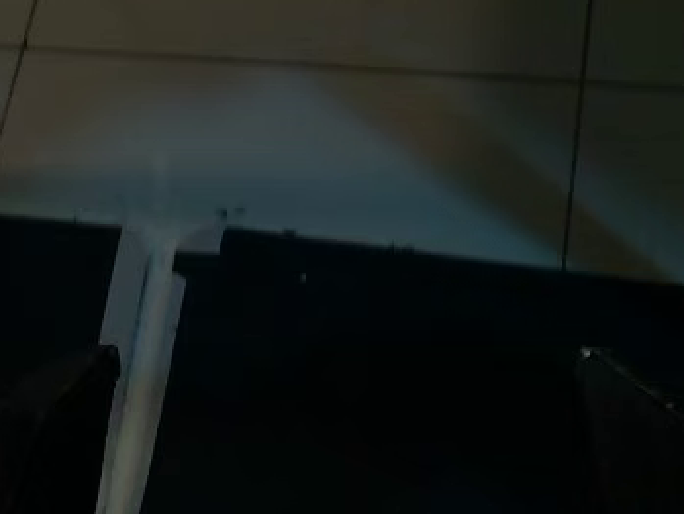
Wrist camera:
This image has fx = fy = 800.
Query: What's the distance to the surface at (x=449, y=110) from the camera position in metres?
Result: about 0.780 m
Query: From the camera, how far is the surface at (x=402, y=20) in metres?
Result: about 0.811 m
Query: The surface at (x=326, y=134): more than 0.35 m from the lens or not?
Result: yes
